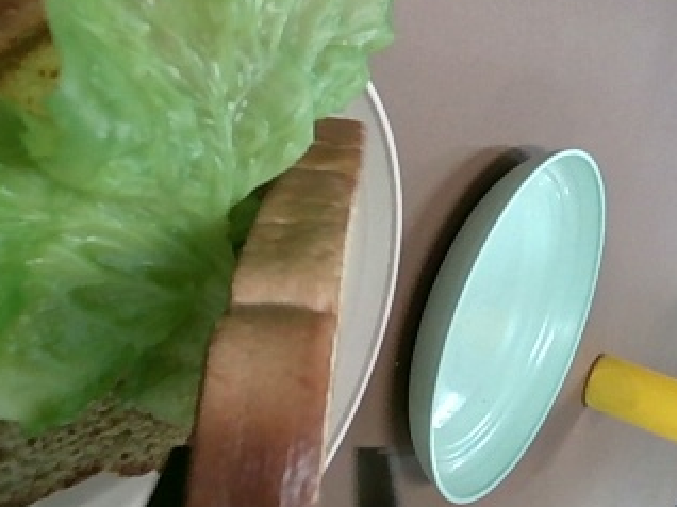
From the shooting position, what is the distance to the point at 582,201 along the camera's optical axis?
485mm

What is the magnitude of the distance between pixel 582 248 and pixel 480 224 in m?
0.15

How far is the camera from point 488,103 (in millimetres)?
397

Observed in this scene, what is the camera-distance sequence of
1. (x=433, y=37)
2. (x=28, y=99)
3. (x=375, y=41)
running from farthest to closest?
(x=433, y=37), (x=375, y=41), (x=28, y=99)

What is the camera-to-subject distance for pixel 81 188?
0.13 metres

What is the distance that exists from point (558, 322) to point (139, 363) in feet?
1.39

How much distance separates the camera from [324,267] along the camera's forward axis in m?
0.12

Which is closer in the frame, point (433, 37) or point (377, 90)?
point (377, 90)

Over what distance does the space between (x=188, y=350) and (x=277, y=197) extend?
34 millimetres

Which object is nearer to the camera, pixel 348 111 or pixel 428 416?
pixel 348 111

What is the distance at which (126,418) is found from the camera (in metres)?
0.18

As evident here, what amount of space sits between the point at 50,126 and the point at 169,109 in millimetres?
19

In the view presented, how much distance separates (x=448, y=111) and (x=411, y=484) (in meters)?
0.21

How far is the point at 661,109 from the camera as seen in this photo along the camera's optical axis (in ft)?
2.14

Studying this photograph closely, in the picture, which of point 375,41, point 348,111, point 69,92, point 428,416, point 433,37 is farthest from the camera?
point 428,416

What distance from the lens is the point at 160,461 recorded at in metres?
0.19

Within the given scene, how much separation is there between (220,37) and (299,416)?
5.9 cm

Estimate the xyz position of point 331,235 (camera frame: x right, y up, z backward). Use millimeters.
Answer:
(-1, 3, -130)

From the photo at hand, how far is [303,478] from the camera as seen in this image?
0.350ft

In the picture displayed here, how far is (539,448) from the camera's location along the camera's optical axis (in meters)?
0.64

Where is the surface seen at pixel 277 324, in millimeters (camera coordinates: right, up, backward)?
(-8, -9, -112)

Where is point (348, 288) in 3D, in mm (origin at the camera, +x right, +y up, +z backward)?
(4, -13, -324)

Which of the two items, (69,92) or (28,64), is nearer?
(69,92)
